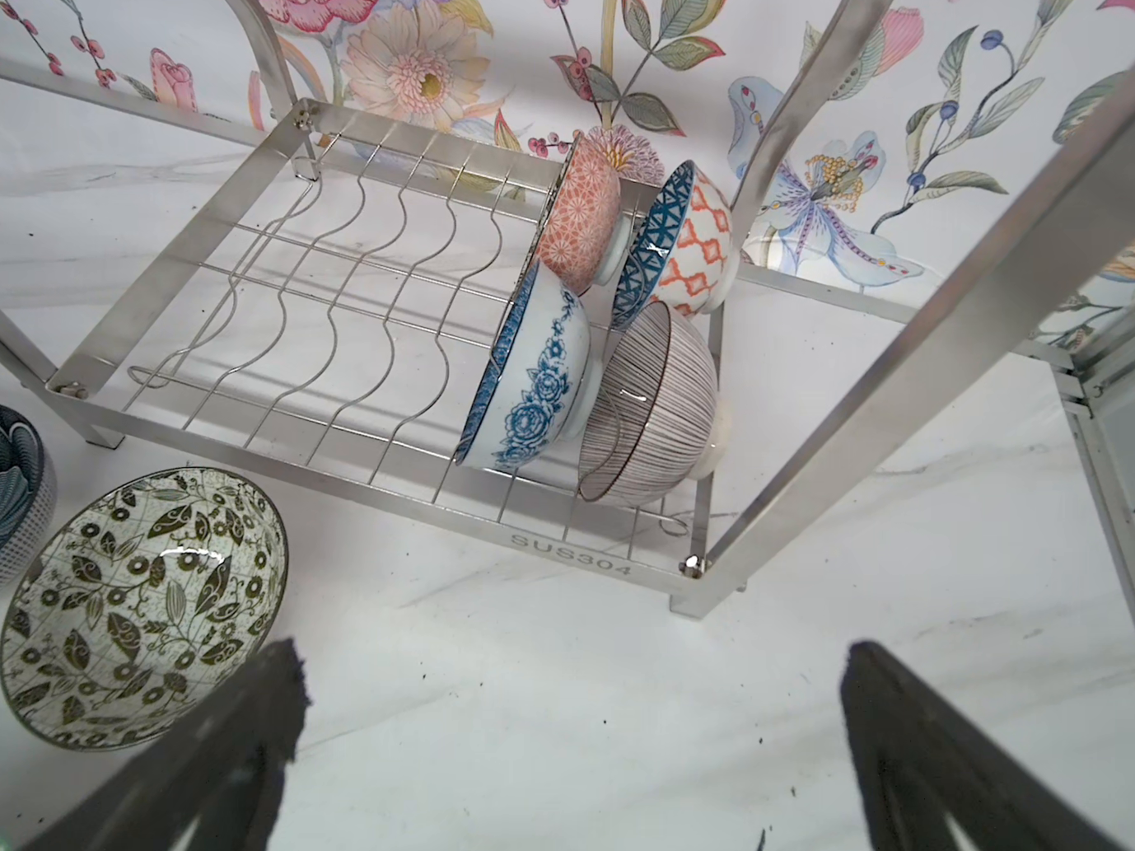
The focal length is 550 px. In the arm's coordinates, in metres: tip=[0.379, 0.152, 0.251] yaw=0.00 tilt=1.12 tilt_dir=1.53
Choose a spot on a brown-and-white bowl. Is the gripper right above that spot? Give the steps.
Brown-and-white bowl: at (656, 429)
Where the gripper would land: (516, 761)
Offset right in the picture ≈ 0.055 m
Offset up in the picture ≈ 0.114 m
Picture right, in the arm's axes = (cos(yaw), sin(yaw)) = (cos(0.00), sin(0.00)) = (1.000, 0.000)
Picture up, in the arm's axes = (-sin(yaw), cos(yaw)) = (0.000, 1.000)
Move = offset right × picture right + offset up × picture up = 0.055 × (1.000, 0.000) + 0.114 × (0.000, 1.000) = (0.055, 0.114) m
New position = tip + move = (0.379, 0.152) + (0.055, 0.114) = (0.434, 0.266) m
Length of the move = √(0.055² + 0.114²) = 0.127 m
Lined up (within 0.02 m)? 0.127 ≥ 0.02, so no
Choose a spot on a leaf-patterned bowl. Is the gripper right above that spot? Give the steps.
Leaf-patterned bowl: at (146, 600)
Where the gripper would land: (516, 761)
Offset right in the picture ≈ -0.202 m
Offset up in the picture ≈ 0.065 m
Picture right, in the arm's axes = (cos(yaw), sin(yaw)) = (cos(0.00), sin(0.00)) = (1.000, 0.000)
Picture up, in the arm's axes = (-sin(yaw), cos(yaw)) = (0.000, 1.000)
Move = offset right × picture right + offset up × picture up = -0.202 × (1.000, 0.000) + 0.065 × (0.000, 1.000) = (-0.202, 0.065) m
New position = tip + move = (0.379, 0.152) + (-0.202, 0.065) = (0.177, 0.217) m
Length of the move = √((-0.202)² + 0.065²) = 0.212 m
Lined up (within 0.02 m)? 0.212 ≥ 0.02, so no
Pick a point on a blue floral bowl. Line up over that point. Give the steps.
Blue floral bowl: at (541, 374)
Where the gripper would land: (516, 761)
Offset right in the picture ≈ 0.001 m
Offset up in the picture ≈ 0.139 m
Picture right, in the arm's axes = (cos(yaw), sin(yaw)) = (cos(0.00), sin(0.00)) = (1.000, 0.000)
Picture up, in the arm's axes = (-sin(yaw), cos(yaw)) = (0.000, 1.000)
Move = offset right × picture right + offset up × picture up = 0.001 × (1.000, 0.000) + 0.139 × (0.000, 1.000) = (0.001, 0.139) m
New position = tip + move = (0.379, 0.152) + (0.001, 0.139) = (0.380, 0.291) m
Length of the move = √(0.001² + 0.139²) = 0.139 m
Lined up before the move (within 0.02 m)? 0.139 ≥ 0.02, so no
